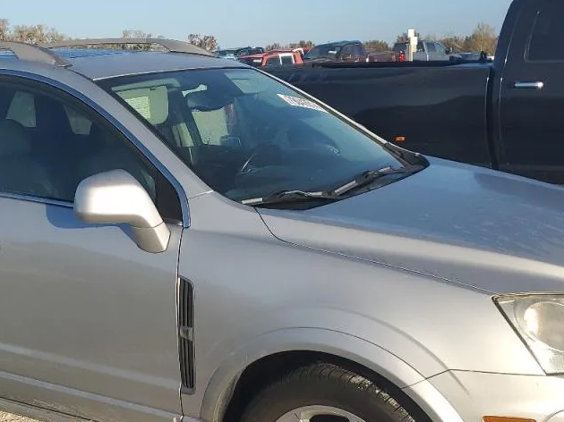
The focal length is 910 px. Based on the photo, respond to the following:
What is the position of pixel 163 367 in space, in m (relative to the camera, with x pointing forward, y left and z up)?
(3.20, 0.42, -0.56)

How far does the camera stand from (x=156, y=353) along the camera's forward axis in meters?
3.20

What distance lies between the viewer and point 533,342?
2.67m

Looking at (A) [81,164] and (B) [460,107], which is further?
(B) [460,107]

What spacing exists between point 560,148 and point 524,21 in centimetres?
115

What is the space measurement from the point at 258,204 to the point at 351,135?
1.13 metres

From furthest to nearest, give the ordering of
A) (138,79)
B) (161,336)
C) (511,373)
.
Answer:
(138,79)
(161,336)
(511,373)

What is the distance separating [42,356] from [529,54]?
5.59 metres

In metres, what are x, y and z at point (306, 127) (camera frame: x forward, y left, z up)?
(4.05, -0.11, 0.36)

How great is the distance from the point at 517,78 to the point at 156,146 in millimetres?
5112

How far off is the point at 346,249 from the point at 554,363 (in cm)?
71

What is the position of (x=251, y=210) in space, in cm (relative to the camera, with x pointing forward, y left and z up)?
(314, 11, 0)

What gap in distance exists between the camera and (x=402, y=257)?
2860mm

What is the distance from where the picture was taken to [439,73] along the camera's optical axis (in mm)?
8073

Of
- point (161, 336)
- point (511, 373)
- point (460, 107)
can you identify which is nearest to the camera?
point (511, 373)

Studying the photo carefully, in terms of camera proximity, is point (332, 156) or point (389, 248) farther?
point (332, 156)

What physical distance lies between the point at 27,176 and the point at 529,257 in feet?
6.38

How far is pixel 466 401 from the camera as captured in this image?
2.65 metres

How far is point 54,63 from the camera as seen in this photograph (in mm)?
3745

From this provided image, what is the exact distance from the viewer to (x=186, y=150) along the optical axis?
11.3 ft

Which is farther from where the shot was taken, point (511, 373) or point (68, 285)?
point (68, 285)

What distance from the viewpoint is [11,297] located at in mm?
3499

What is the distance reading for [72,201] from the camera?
3.43 metres
